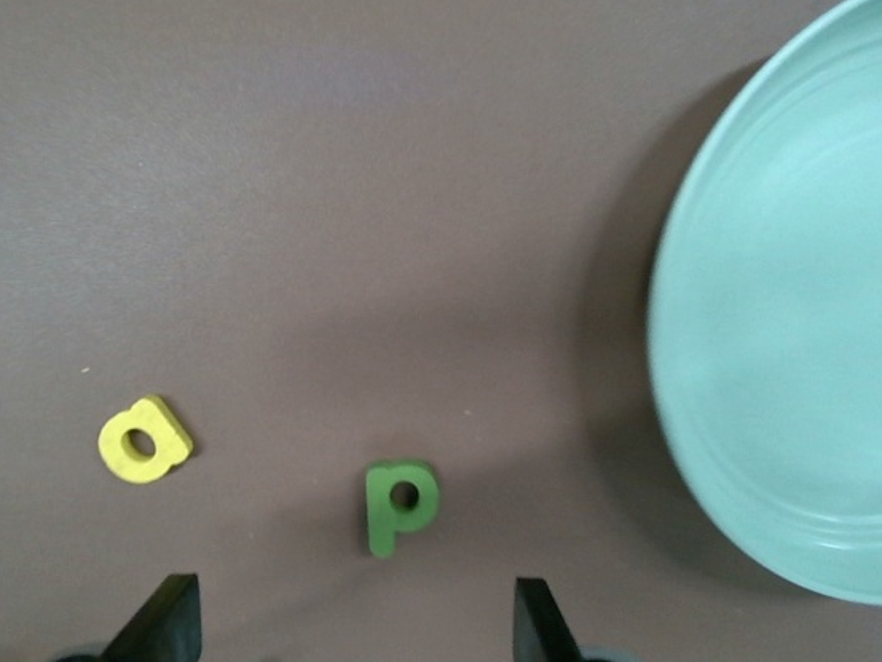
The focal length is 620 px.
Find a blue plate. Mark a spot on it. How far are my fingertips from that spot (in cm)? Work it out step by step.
Where the fingertips would meet: pixel (362, 599), depth ≈ 16.4 cm
Blue plate: pixel (779, 338), depth ≈ 20.7 cm
Forward = object depth - fingertip depth = 20.7 - 16.4 = 4.3 cm
Right of the fingertips ≈ 13.8 cm
Down from the fingertips ≈ -7.2 cm
Distance = sqrt(forward^2 + right^2 + down^2) = sqrt(4.3^2 + 13.8^2 + (-7.2)^2) = 16.1 cm
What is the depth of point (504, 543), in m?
0.220
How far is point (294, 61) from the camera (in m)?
0.188
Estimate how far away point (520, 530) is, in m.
0.219
